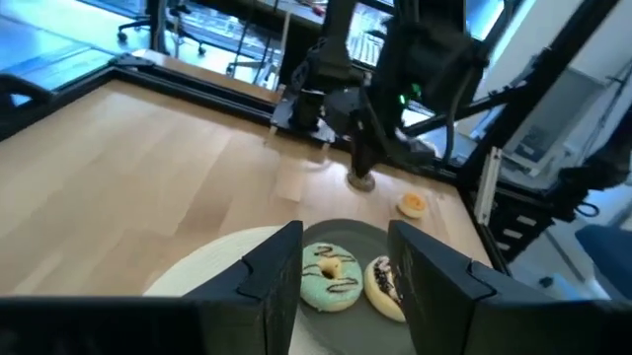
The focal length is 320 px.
**Give the depth of the spot at (548, 121) relative to the camera. Roughly is fine.**
91 in

**Of the two, the spot at (399, 157) and the spot at (484, 48), which one is farther back?**
The spot at (399, 157)

**Please determine how far apart the spot at (379, 247) and the spot at (400, 72) are. Roughly is fine.**
9 in

**I'm trying to figure out if the spot at (98, 242) or the spot at (75, 23) is closer to the camera. Which?**
The spot at (98, 242)

**So how far is the spot at (98, 242) from the spot at (548, 121)? Roughly is fine.**
110 in

